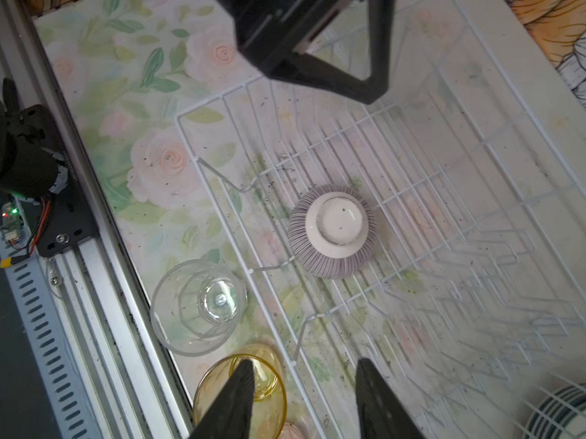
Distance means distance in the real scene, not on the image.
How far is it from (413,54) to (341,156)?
0.675ft

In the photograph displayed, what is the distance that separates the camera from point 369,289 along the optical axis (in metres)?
0.319

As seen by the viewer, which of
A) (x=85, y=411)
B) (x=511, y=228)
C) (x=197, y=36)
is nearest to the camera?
(x=85, y=411)

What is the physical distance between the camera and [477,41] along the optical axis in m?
0.405

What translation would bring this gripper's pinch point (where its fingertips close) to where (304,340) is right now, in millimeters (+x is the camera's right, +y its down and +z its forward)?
(11, 91, 218)

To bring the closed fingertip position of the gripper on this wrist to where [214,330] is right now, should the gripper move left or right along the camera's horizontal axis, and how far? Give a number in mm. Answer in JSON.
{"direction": "left", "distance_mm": 101}

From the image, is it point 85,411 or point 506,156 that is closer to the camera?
point 85,411

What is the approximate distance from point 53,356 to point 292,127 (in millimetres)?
414

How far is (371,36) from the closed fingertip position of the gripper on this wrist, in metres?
0.141

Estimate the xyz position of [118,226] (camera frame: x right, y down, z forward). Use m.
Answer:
(-0.235, 0.010, 0.344)

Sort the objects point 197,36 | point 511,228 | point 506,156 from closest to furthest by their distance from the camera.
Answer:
point 511,228
point 506,156
point 197,36

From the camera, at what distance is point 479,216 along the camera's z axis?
0.342 metres

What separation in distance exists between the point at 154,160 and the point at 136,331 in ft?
0.713

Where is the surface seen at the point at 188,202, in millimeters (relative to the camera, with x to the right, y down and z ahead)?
(-144, -21, 349)

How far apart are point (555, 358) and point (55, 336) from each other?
0.645 m

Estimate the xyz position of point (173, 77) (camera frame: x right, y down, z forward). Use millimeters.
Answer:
(-178, -199, 389)

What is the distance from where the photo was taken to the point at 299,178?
355 millimetres

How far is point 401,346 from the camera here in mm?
306

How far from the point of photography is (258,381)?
0.229 m

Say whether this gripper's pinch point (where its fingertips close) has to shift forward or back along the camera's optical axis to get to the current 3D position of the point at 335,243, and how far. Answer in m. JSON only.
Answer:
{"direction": "forward", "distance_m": 0.159}

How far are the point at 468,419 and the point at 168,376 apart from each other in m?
0.381

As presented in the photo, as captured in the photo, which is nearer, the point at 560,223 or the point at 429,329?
the point at 429,329

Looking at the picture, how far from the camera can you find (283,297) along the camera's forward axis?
0.321 meters

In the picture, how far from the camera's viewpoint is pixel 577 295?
0.318 meters

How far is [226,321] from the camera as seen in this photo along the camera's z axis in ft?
1.022

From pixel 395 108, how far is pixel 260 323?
0.352 meters

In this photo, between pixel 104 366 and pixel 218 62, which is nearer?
pixel 104 366
